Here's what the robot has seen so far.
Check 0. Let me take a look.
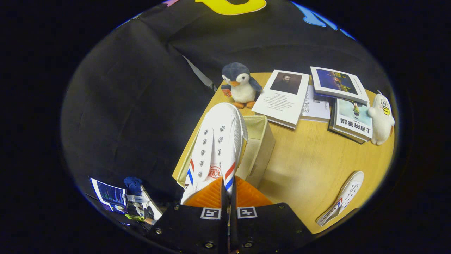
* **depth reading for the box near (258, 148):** 231 mm
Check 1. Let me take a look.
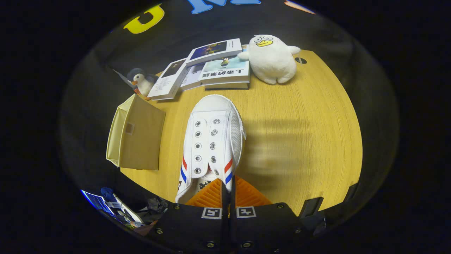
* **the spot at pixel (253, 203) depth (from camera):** 77 mm
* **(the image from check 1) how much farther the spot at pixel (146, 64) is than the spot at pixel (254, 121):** 269 mm
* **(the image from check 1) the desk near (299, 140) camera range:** 261 mm
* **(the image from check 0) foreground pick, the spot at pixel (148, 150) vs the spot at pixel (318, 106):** the spot at pixel (318, 106)
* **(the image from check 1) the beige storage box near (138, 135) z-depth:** 295 mm
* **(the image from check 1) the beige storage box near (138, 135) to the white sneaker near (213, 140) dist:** 327 mm
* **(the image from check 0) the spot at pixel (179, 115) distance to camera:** 948 mm
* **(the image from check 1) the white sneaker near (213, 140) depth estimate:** 131 mm
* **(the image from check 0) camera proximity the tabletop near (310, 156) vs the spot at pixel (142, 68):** the tabletop near (310, 156)
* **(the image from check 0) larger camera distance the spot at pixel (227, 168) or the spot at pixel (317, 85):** the spot at pixel (317, 85)
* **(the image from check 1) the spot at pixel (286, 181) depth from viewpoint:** 237 mm
